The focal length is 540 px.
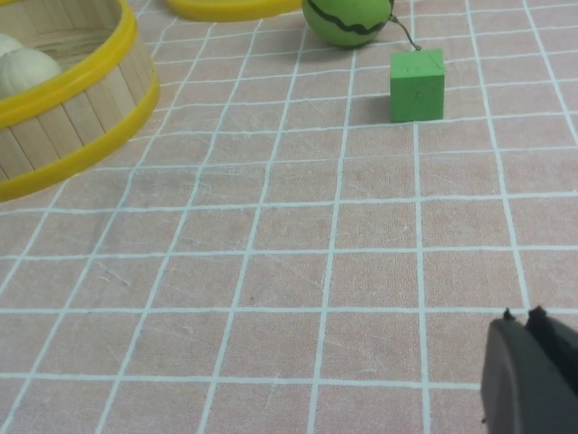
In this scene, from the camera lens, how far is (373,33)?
446 millimetres

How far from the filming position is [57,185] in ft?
1.28

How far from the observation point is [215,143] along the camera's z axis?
398 mm

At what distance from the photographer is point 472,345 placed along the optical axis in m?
0.24

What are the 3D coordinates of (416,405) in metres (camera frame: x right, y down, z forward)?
(0.054, 0.080, 0.229)

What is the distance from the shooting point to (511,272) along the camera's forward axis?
0.27m

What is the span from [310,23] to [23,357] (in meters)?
0.32

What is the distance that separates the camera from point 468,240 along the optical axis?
0.29m

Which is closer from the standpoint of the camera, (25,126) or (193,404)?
(193,404)

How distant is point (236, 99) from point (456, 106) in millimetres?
170

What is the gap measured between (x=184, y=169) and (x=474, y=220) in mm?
196

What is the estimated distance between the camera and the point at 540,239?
0.920ft

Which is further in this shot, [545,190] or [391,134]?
[391,134]

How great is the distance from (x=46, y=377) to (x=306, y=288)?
137 millimetres

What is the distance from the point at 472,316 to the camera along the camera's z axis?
0.835ft

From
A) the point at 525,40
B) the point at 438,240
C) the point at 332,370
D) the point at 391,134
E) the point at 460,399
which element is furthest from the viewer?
the point at 525,40

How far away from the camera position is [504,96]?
375mm

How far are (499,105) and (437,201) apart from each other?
103 millimetres

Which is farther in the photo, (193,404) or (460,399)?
(193,404)

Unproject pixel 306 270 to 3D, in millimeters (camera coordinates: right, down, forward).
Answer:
(9, 29, 294)

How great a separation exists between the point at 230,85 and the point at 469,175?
21.9 cm

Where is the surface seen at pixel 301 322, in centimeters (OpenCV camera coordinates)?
(0.6, 5.2, 27.0)

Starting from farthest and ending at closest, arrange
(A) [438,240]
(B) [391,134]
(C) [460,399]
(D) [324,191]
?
1. (B) [391,134]
2. (D) [324,191]
3. (A) [438,240]
4. (C) [460,399]
